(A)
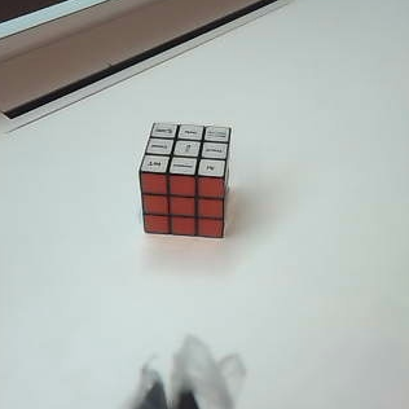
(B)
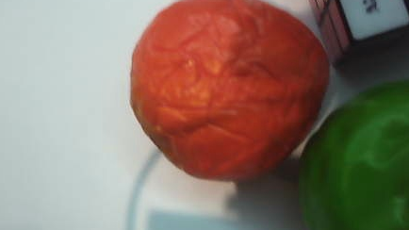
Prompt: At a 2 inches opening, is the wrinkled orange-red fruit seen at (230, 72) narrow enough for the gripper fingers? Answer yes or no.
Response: No.

